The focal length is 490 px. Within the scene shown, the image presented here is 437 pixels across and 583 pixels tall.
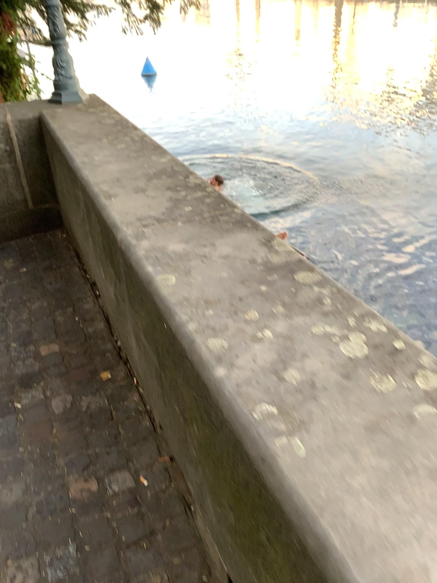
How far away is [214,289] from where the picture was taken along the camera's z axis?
4.03 feet

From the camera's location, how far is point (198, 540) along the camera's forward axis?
4.61 feet

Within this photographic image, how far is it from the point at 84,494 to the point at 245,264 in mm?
924

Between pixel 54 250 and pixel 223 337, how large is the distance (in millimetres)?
2376

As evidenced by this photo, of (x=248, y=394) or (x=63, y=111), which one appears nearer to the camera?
(x=248, y=394)

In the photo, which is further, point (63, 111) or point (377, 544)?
point (63, 111)

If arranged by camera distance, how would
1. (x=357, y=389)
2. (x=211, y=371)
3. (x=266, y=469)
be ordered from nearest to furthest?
(x=266, y=469)
(x=357, y=389)
(x=211, y=371)

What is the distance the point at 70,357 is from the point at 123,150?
979mm

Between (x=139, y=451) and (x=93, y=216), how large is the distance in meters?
0.92

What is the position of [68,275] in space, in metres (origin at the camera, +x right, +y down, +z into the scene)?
(-0.88, -0.08, 2.85)

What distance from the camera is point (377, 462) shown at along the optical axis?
2.55 feet

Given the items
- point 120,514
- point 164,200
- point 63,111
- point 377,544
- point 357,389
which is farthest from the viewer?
point 63,111

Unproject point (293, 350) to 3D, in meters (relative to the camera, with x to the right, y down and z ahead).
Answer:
(0.15, 0.13, 1.02)

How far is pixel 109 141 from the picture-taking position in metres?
2.40

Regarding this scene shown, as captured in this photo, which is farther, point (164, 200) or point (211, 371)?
point (164, 200)

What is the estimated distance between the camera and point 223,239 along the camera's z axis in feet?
4.77

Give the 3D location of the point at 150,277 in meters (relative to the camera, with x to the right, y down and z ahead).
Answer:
(-0.18, -0.03, 1.30)

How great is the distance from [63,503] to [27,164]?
7.52 feet

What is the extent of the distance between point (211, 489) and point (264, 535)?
0.33m

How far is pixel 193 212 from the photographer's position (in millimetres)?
1639

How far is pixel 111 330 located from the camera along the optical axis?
7.65ft

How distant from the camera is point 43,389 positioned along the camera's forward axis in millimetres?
2012

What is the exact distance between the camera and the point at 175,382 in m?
1.22
